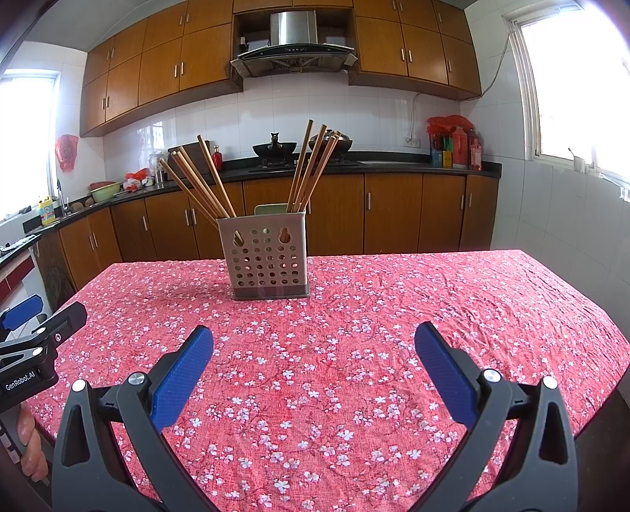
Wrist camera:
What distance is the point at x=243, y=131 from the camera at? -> Around 175.5cm.
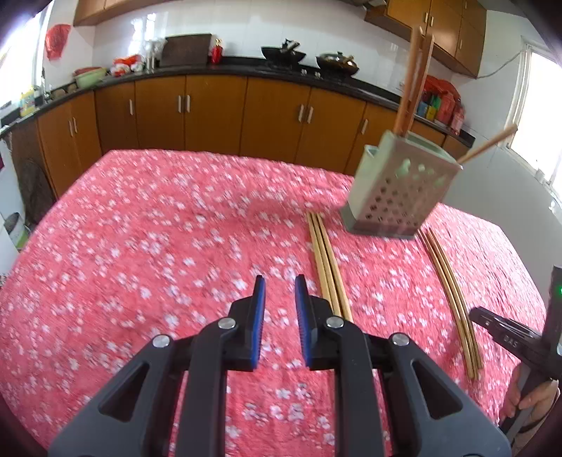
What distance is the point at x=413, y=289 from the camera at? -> Around 22.3cm.
